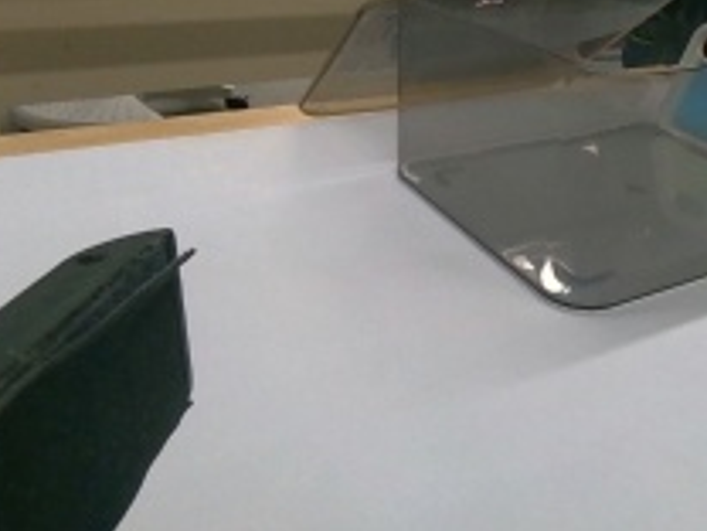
(1) Estimate the distance between the camera and the box at pixel (657, 134).
Solution: ~25.3 cm
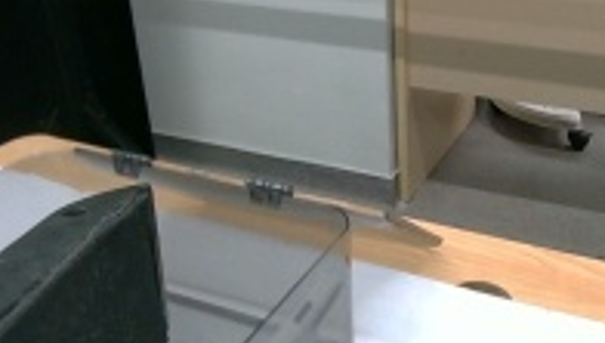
(2) Estimate the distance between the camera and point (322, 183).
Solution: ~183.8 cm
